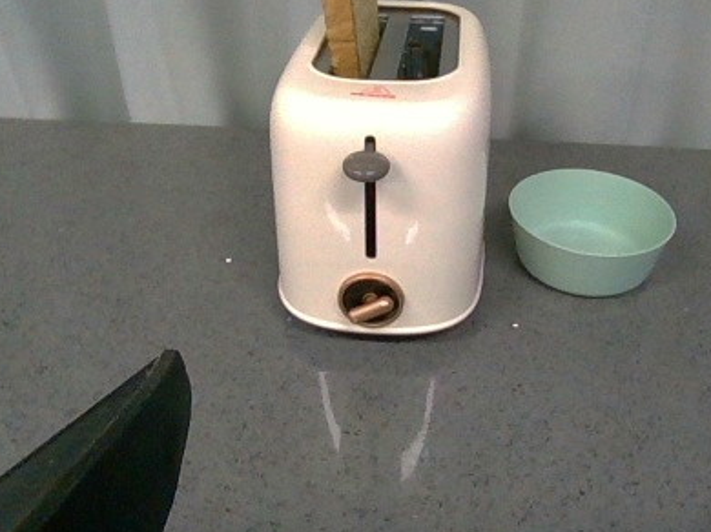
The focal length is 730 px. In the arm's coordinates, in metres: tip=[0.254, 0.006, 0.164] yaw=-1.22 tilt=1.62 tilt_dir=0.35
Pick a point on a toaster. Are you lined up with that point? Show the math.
Toaster: at (378, 155)
Spot straight below the gripper: below the image
Offset right in the image: about -0.020 m
Offset up in the image: about 0.271 m
Image right, in the arm's axes = (cos(yaw), sin(yaw)) = (cos(-1.22), sin(-1.22)) = (0.344, -0.939)
Image up, in the arm's axes = (-sin(yaw), cos(yaw)) = (0.939, 0.344)
Move = offset right * image right + offset up * image up = -0.020 * (0.344, -0.939) + 0.271 * (0.939, 0.344) = (0.248, 0.112) m
Target = tip + move = (0.254, 0.006) + (0.248, 0.112) = (0.502, 0.118) m
Length of the move = sqrt(0.248^2 + 0.112^2) = 0.272 m
Lined up (within 0.02 m)? 0.272 >= 0.02, so no
